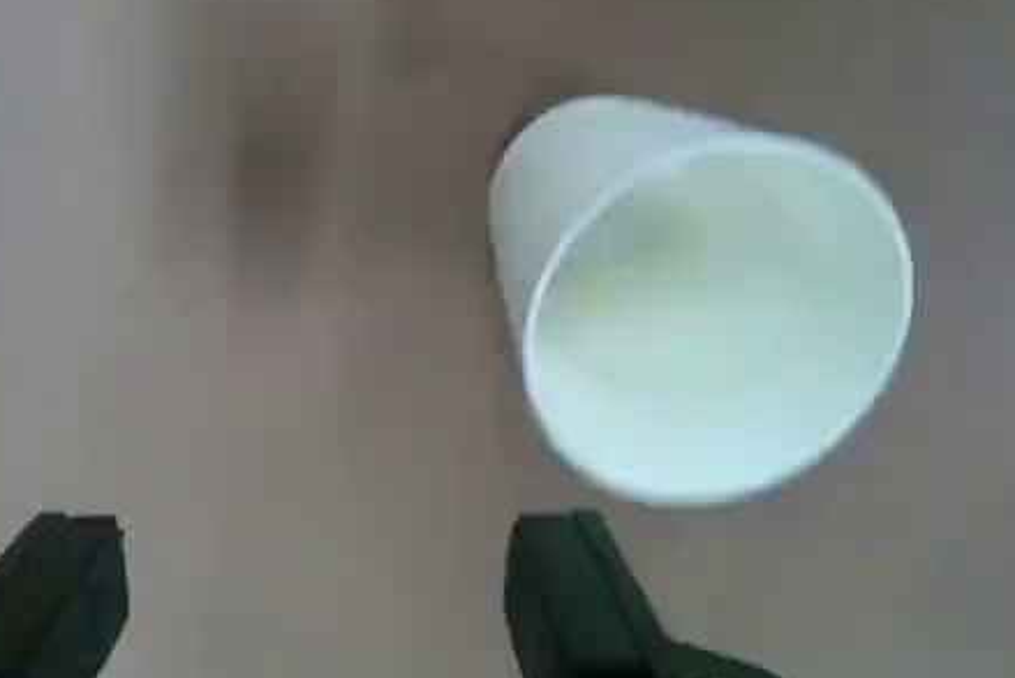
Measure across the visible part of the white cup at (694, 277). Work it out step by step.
Physical span: about 7.7 cm
Edge pixels: (638, 502), (732, 127)
Span in the image = sqrt((732 - 638)^2 + (502 - 127)^2) = 387 px
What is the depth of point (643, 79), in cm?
23.3
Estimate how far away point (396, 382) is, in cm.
26.0
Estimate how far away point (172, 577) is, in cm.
27.8
